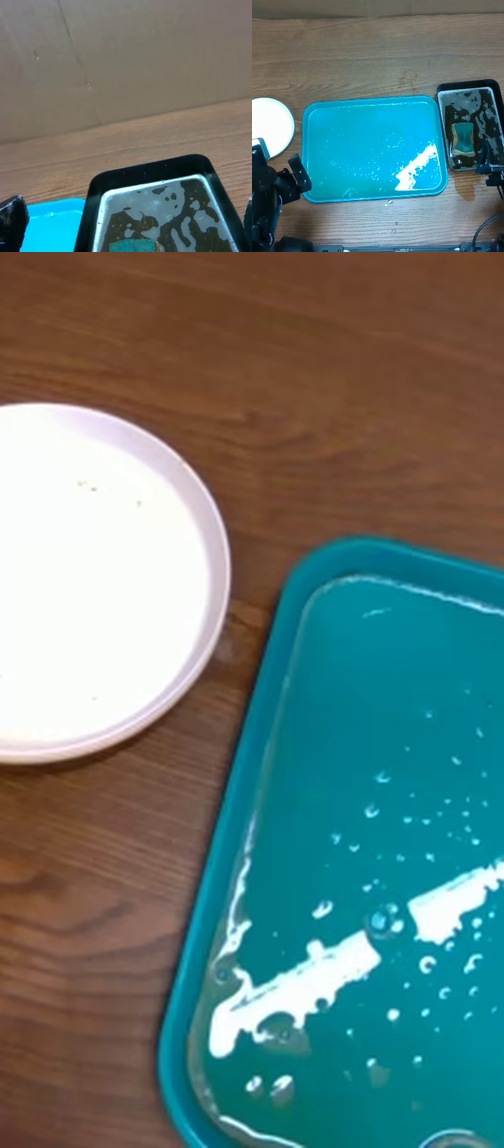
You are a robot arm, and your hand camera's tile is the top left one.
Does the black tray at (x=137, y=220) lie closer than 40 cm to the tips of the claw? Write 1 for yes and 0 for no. 1
